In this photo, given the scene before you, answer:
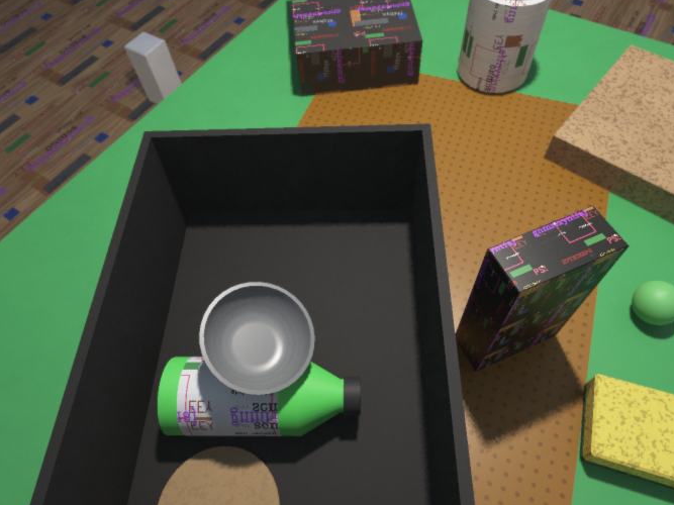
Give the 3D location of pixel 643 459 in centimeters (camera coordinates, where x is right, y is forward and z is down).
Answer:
(23.0, 37.8, 15.5)

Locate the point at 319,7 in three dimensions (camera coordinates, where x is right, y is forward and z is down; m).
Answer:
(-0.022, 0.636, -0.313)

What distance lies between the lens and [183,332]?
18.85 inches

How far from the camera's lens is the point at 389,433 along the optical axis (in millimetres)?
421

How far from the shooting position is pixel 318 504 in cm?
39.6

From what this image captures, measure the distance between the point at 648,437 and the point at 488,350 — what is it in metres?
0.134

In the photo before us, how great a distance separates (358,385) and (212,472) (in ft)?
0.454

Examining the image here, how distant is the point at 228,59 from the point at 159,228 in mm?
335

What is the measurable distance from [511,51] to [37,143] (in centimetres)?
170.8

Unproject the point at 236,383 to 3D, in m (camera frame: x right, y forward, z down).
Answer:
(-0.073, 0.367, 0.095)

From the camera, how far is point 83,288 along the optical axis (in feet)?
1.688

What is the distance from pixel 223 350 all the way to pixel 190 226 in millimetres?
202

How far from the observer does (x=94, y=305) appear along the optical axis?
14.43 inches

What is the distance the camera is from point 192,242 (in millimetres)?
532

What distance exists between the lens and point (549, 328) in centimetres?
42.7

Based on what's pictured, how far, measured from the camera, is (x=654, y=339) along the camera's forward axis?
1.490 feet

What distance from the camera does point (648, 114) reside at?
549 millimetres

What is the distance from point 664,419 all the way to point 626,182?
0.802ft
